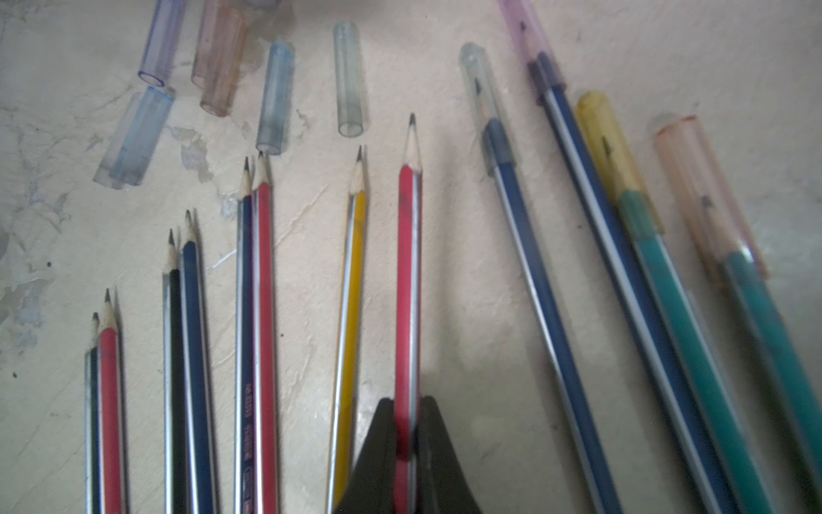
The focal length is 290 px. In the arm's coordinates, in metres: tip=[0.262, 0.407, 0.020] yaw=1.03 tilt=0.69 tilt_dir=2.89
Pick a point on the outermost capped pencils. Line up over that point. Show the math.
Outermost capped pencils: pixel (694, 351)
Spot straight below the gripper: (411, 415)
Gap right in the picture ≈ 0.082 m
Gap up in the picture ≈ 0.023 m
Picture right, in the arm's axes = (cos(yaw), sin(yaw)) = (cos(1.03), sin(1.03)) = (0.515, 0.857)
Picture up, in the arm's axes = (-sin(yaw), cos(yaw)) = (-0.857, 0.515)
Move = gap right * picture right + gap up * picture up = 0.082 * (0.515, 0.857) + 0.023 * (-0.857, 0.515) = (0.023, 0.082) m
Target = tip + move = (0.262, 0.407) + (0.023, 0.082) = (0.285, 0.489) m
Length of the move = sqrt(0.023^2 + 0.082^2) = 0.085 m
Already lined up (within 0.02 m)? 0.085 >= 0.02, so no
